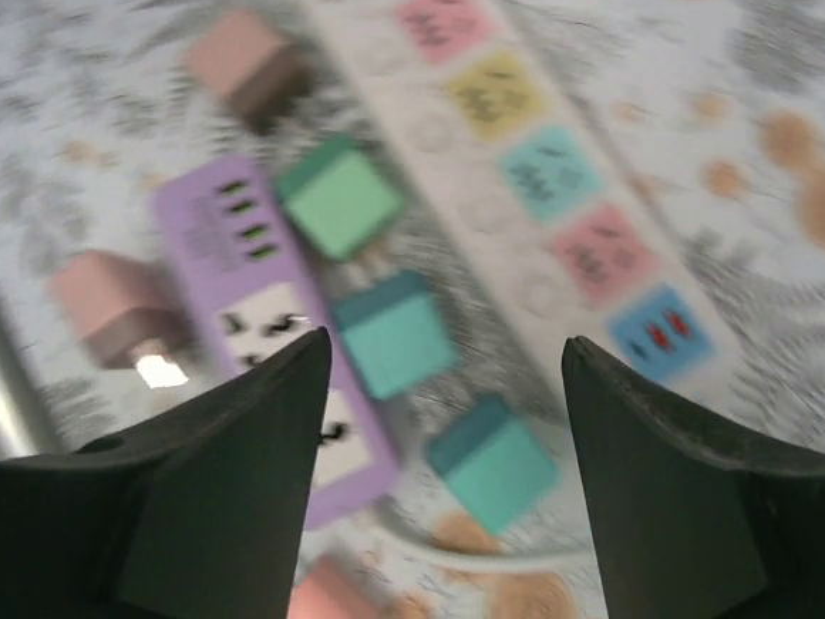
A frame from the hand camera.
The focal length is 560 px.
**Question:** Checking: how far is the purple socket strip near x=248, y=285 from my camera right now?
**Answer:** Estimated at 234 millimeters.

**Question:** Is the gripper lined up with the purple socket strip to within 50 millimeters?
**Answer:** no

